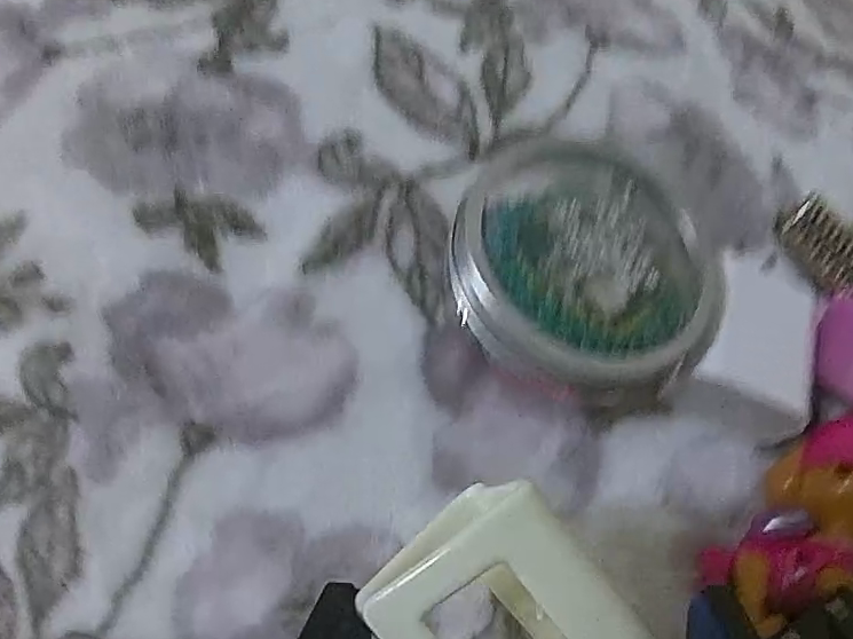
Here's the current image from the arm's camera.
Is the round tin's width bigger than 17 cm? (Y/N)

N.

Looking at this photo, what's the depth of the floral cloth? Give it in cm. Leave out the unit.

16.4

What's the distance to the round tin from the camera position? Give it in cm. Leave out the unit.

16.8

